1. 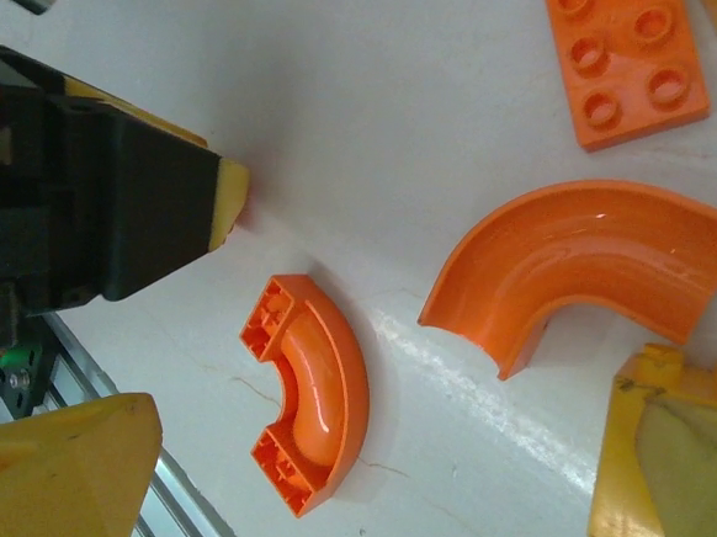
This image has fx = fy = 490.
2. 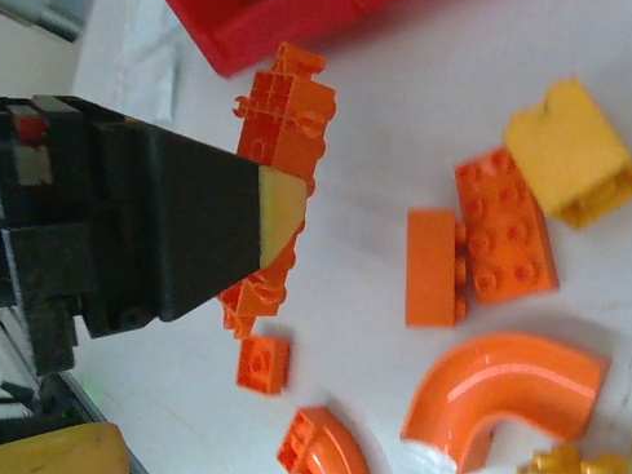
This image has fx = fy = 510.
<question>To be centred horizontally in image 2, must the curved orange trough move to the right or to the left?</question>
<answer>Left.</answer>
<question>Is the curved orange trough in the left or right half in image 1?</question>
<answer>Right.</answer>
